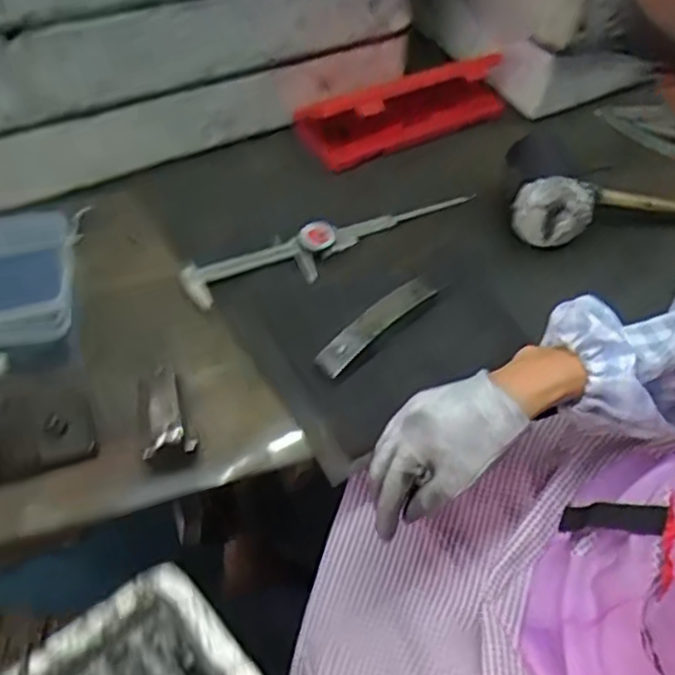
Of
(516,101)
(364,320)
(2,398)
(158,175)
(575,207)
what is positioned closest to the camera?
(2,398)

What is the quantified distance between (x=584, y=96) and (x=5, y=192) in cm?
74.5

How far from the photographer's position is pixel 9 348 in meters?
0.544

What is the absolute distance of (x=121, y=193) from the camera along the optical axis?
765 mm

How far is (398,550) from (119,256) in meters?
0.393

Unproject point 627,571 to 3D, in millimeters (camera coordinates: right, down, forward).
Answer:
(190, 153, 434)

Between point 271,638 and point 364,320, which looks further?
point 271,638

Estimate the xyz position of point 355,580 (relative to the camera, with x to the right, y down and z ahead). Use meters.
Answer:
(0.015, 0.202, 0.553)

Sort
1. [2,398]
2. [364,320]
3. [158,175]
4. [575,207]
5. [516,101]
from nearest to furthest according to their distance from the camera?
1. [2,398]
2. [364,320]
3. [575,207]
4. [158,175]
5. [516,101]

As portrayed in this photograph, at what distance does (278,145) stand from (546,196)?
0.365 meters

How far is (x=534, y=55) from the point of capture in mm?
860

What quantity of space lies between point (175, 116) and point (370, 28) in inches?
10.52

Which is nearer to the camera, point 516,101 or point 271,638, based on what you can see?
point 271,638

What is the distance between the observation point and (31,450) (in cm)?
50.5

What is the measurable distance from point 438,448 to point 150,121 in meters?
0.533

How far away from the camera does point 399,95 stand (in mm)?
798

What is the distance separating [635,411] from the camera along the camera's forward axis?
449 mm

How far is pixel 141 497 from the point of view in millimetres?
506

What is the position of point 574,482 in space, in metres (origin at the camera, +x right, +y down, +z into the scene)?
(0.203, 0.124, 0.568)

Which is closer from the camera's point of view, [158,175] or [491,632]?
[491,632]

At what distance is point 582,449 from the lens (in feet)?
1.922

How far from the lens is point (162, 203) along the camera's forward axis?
0.815m

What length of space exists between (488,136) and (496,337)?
1.048 ft
